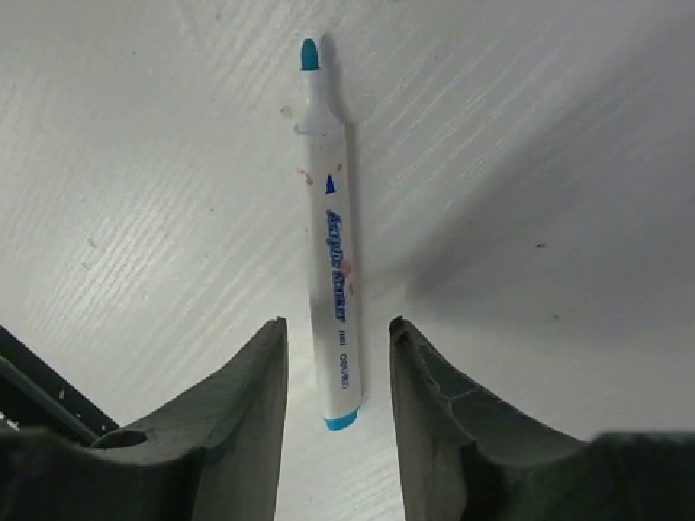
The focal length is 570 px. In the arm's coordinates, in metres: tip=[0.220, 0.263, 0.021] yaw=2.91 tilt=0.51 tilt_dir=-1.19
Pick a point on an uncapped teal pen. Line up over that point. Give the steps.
Uncapped teal pen: pixel (332, 232)
Where the gripper would land: (344, 316)
Gap right in the picture ≈ -0.003 m
Gap up in the picture ≈ 0.025 m
Picture right, in the arm's axes = (cos(yaw), sin(yaw)) = (cos(2.91), sin(2.91)) = (-0.973, 0.230)
Picture up, in the arm's axes = (-sin(yaw), cos(yaw)) = (-0.230, -0.973)
Move = gap right × picture right + gap up × picture up = -0.003 × (-0.973, 0.230) + 0.025 × (-0.230, -0.973) = (-0.003, -0.025) m
Goal = tip + move = (0.220, 0.263) + (-0.003, -0.025) = (0.217, 0.238) m
Distance to move = √((-0.003)² + (-0.025)²) = 0.025 m
Already lined up (within 0.02 m)? 0.025 ≥ 0.02, so no
